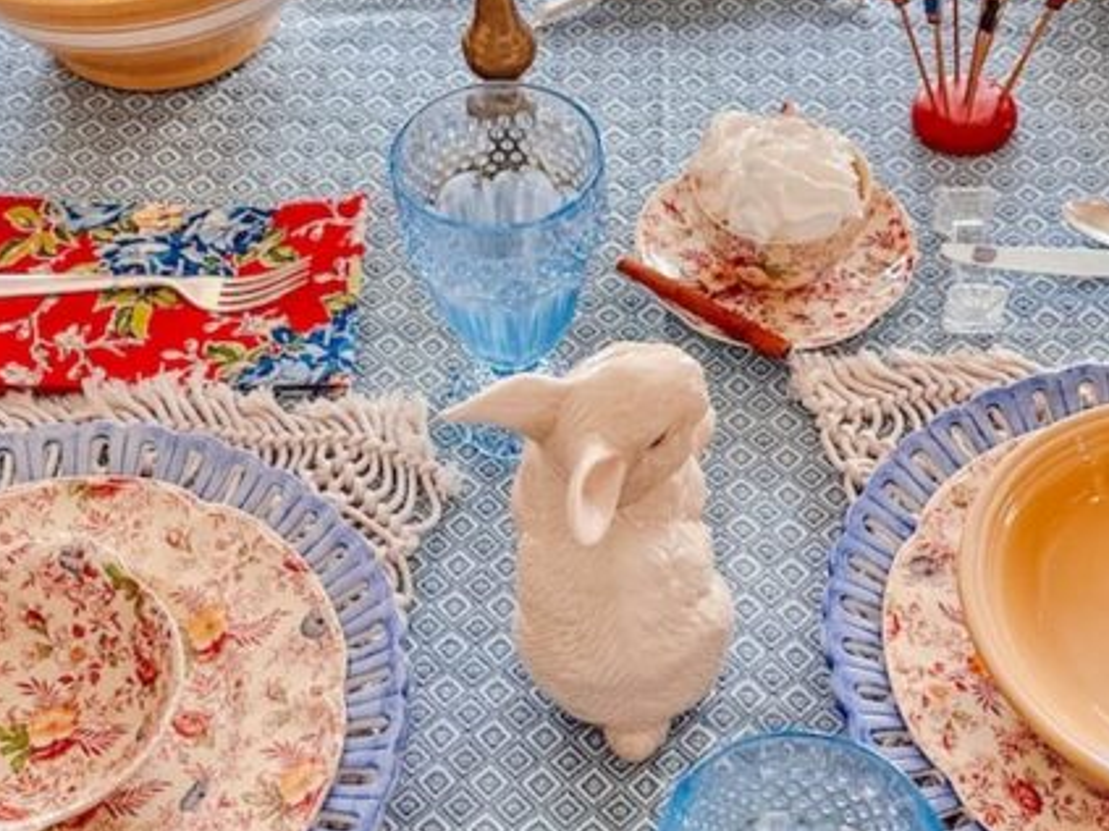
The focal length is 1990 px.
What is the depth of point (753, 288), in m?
1.038
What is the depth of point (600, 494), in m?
0.753
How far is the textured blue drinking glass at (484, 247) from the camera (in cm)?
99.5
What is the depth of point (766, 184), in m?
1.019
